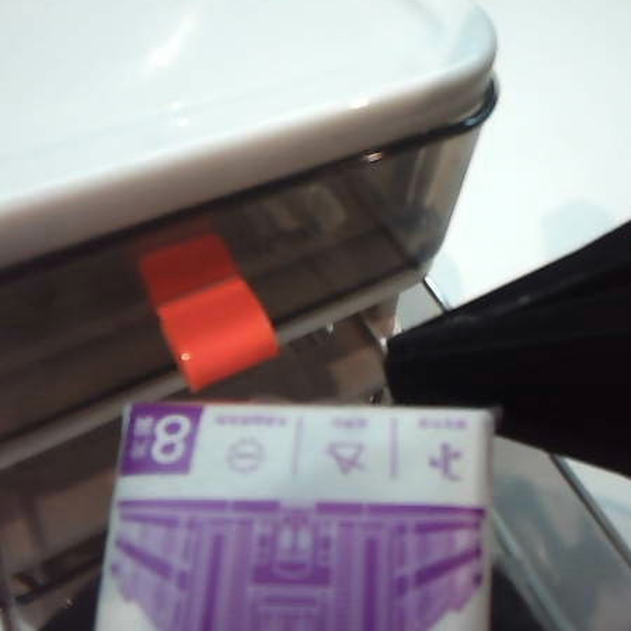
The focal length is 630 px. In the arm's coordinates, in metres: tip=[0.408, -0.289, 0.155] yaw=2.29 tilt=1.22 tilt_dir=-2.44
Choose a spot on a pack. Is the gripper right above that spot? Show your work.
Pack: pixel (296, 520)
Going straight down, the gripper lands at: (308, 551)
Gap right in the image ≈ 0.000 m
Gap up in the image ≈ -0.005 m, after correcting for the viewing angle (in raw pixels, the point is above the landing spot)
Image right, in the arm's axes = (cos(yaw), sin(yaw)) = (cos(2.29), sin(2.29)) = (-0.659, 0.752)
Image up, in the arm's axes = (-sin(yaw), cos(yaw)) = (-0.752, -0.659)
Move = gap right * image right + gap up * image up = 0.000 * (-0.659, 0.752) + (-0.005) * (-0.752, -0.659) = (0.004, 0.003) m
Goal = tip + move = (0.408, -0.289) + (0.004, 0.003) = (0.412, -0.286) m
Length of the move = sqrt(0.004^2 + 0.003^2) = 0.005 m
Lined up (within 0.02 m)? 0.005 < 0.02, so yes
